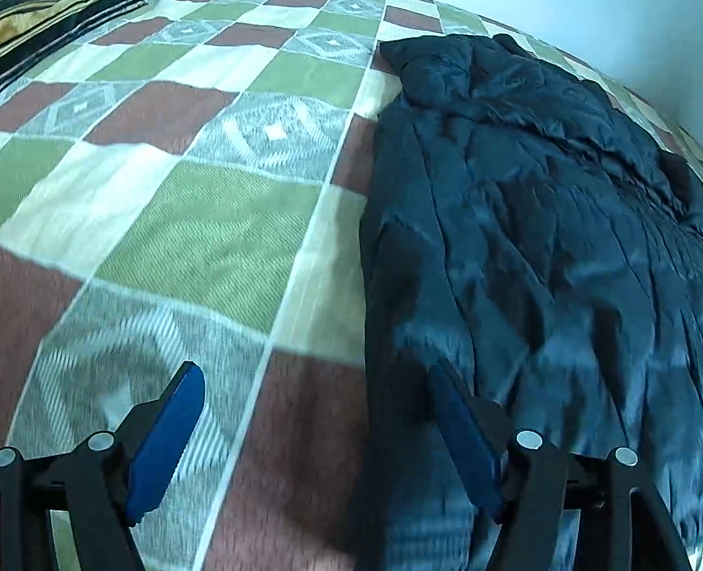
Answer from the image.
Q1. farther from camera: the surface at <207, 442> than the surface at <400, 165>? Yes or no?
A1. no

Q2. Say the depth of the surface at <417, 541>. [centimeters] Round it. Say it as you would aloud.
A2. ten centimetres

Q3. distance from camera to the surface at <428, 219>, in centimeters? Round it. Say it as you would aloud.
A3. eighteen centimetres

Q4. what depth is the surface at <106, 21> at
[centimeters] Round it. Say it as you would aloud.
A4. thirty-seven centimetres

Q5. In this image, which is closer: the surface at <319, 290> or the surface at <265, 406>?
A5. the surface at <265, 406>

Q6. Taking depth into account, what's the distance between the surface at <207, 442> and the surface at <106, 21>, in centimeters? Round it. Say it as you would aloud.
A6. sixty-four centimetres

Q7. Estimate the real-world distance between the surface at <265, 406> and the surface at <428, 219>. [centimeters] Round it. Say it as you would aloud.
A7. twelve centimetres

